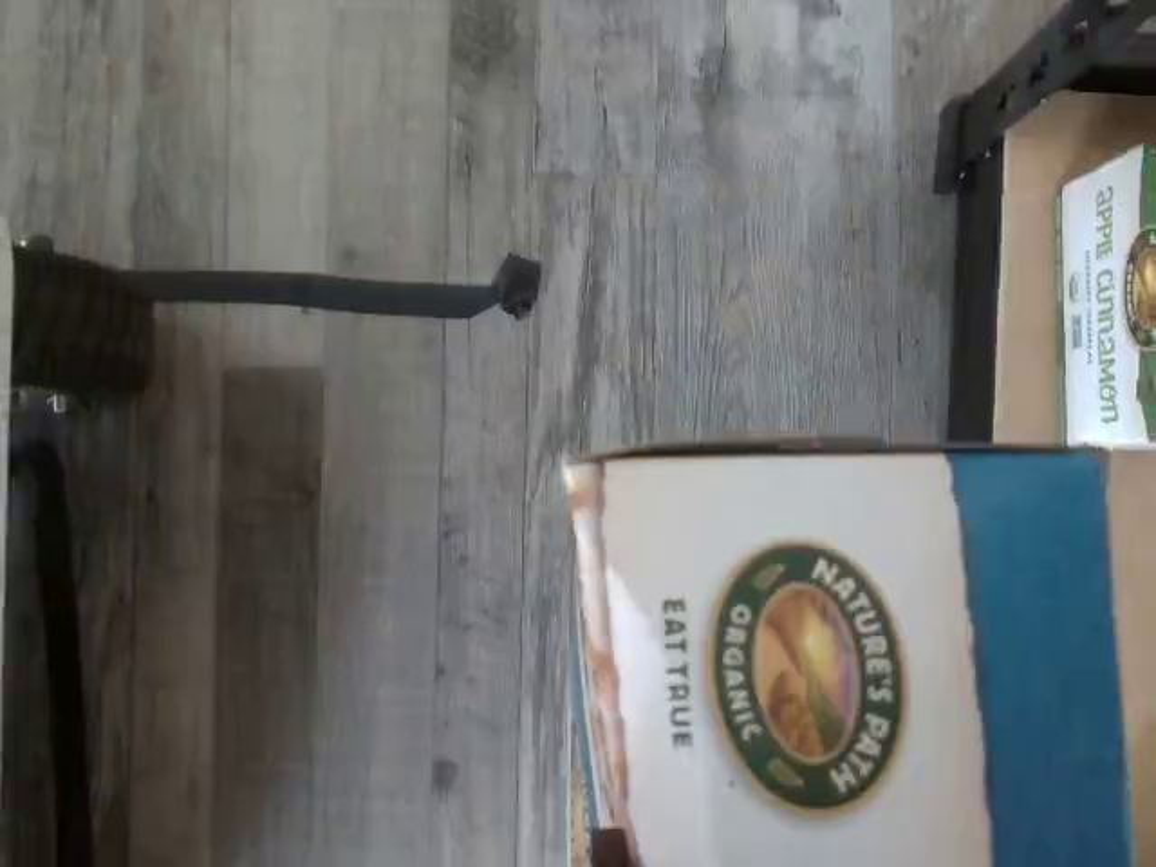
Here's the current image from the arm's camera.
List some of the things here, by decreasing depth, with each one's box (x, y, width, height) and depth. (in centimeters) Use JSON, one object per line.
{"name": "white and green box", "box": [1058, 144, 98, 302], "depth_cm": 47.2}
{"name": "black shelf rack", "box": [934, 0, 222, 443], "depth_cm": 43.2}

